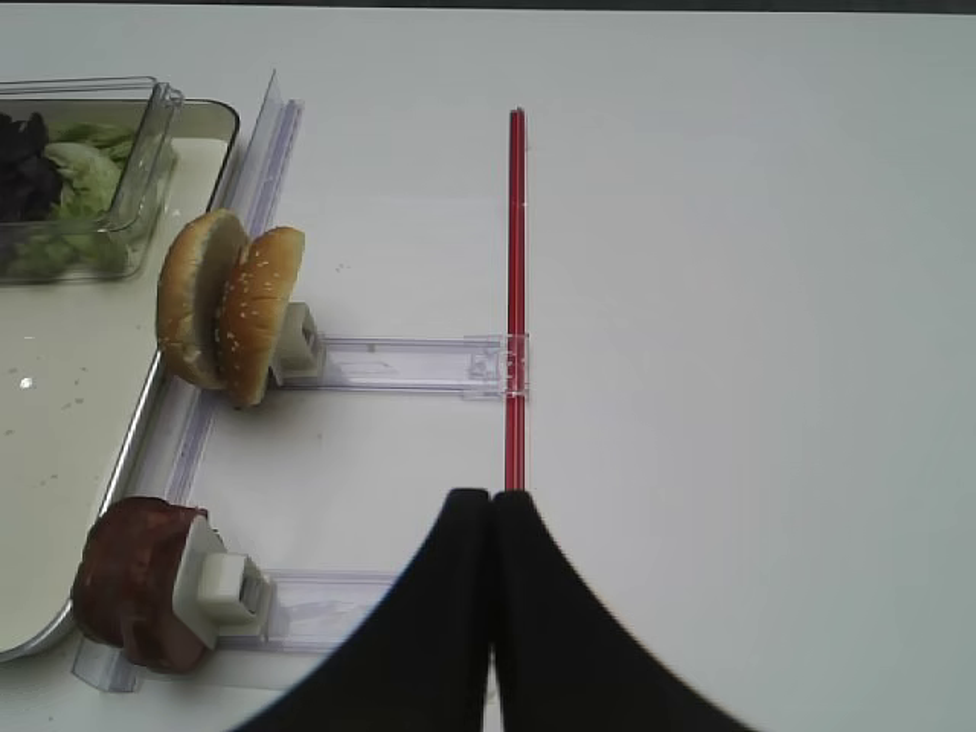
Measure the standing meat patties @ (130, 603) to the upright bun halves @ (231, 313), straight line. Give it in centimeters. Looks like 12.5cm.
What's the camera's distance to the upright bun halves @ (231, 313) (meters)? 0.335m from the camera.
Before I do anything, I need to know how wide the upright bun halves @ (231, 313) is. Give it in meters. It's about 0.031m across.
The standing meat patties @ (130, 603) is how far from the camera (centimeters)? About 27.5cm.
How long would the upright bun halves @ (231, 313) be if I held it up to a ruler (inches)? About 3.3in, I think.
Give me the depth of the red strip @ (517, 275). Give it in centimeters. Around 45.0cm.
